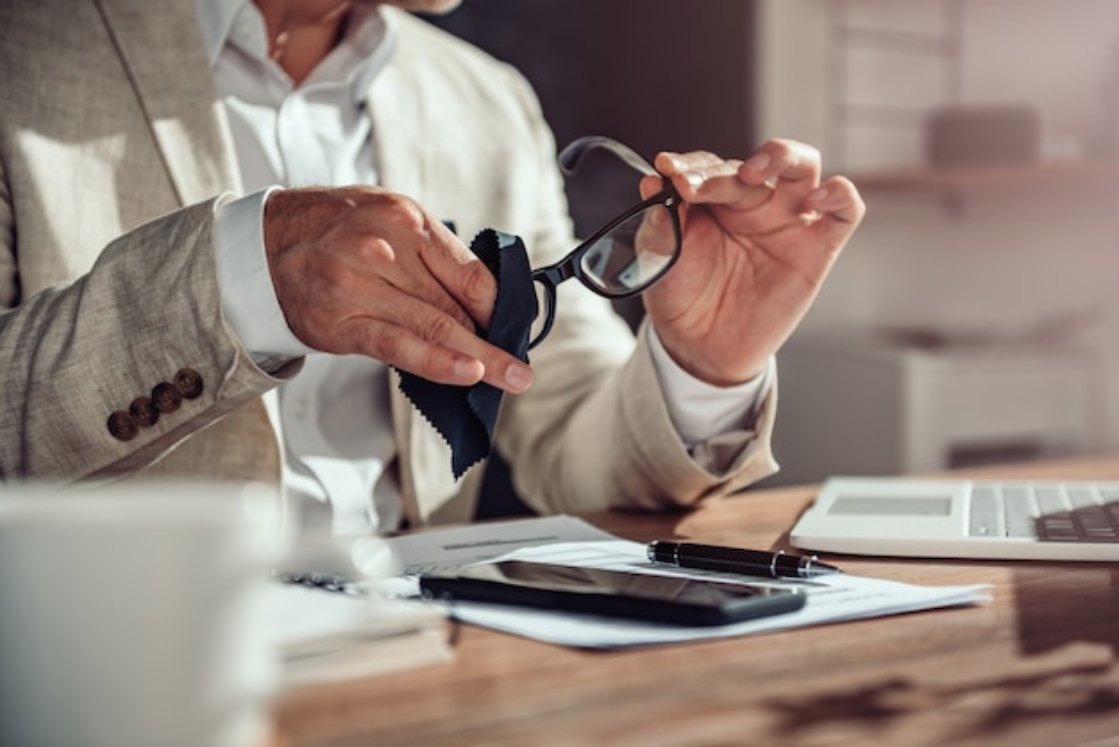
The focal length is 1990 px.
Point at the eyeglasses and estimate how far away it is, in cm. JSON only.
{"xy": [614, 243], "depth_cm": 99.4}
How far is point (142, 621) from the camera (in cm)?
60.5
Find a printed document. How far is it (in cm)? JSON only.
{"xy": [631, 560], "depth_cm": 88.5}
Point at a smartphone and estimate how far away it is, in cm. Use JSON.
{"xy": [610, 594], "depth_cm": 76.9}
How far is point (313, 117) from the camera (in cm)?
126.4
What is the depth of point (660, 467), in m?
1.07
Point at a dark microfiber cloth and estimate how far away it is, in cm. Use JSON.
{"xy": [504, 333], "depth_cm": 88.3}
